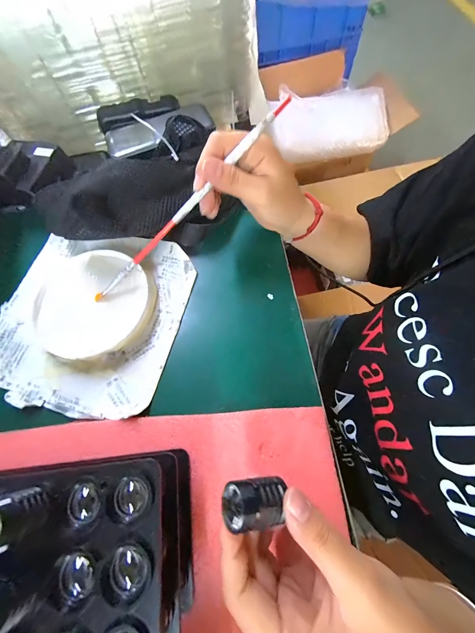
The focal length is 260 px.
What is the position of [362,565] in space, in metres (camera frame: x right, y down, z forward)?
(0.064, 0.127, 0.132)

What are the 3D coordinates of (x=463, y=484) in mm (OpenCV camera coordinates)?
(161, 120, 185)

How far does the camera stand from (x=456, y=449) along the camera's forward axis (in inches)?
7.69

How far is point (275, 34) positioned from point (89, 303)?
3.919 feet

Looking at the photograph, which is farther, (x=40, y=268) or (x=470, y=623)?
(x=40, y=268)

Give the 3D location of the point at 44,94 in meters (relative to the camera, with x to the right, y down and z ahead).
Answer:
(-0.230, -0.265, 0.309)

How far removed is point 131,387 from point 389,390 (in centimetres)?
25.3

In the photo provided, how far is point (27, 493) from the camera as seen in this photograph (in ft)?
0.454

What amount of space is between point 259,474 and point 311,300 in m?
0.618

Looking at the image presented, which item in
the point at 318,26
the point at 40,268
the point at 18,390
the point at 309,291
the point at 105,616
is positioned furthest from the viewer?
the point at 318,26

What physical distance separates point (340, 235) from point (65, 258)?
31.4 cm

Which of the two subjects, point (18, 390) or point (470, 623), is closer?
point (470, 623)

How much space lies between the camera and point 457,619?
0.176m

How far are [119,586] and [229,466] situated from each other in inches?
3.84

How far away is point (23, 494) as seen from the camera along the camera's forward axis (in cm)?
13.6

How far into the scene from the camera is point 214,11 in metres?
0.280

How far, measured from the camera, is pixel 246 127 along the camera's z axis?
388 mm

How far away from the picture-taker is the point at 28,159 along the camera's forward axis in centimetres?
30.2

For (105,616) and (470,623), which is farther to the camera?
(470,623)

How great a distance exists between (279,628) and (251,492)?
6.1 cm

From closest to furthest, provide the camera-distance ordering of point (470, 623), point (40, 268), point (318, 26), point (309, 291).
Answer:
point (470, 623) → point (40, 268) → point (309, 291) → point (318, 26)

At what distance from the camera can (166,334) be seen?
0.264 m

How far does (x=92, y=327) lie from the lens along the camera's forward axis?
259mm
